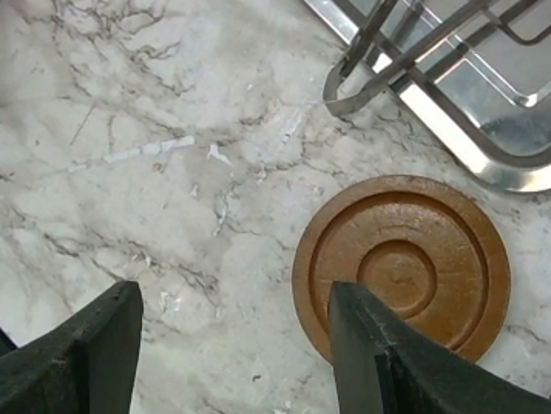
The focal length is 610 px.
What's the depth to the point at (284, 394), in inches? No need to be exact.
I'd estimate 13 inches.

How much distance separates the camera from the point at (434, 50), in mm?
Somewhere near 335 millimetres.

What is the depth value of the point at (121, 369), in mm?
About 124 millimetres from the camera.

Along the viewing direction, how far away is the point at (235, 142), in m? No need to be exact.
I'd say 0.36 metres.

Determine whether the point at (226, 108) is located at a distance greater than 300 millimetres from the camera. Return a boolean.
True

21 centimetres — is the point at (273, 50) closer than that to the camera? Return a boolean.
False

